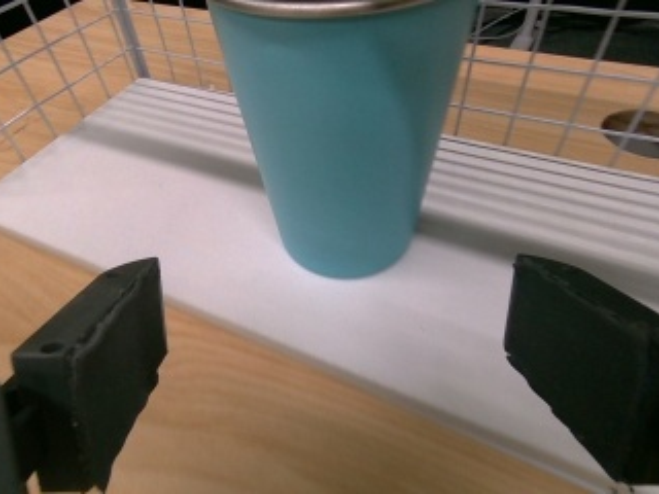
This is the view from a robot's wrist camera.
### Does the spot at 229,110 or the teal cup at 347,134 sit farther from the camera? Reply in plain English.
Given the spot at 229,110 and the teal cup at 347,134, the farther one from the lens is the spot at 229,110.

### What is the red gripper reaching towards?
The gripper is black, not red.

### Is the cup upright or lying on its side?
The cup is standing upright.

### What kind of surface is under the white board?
The white board is on a light wood-grain surface.

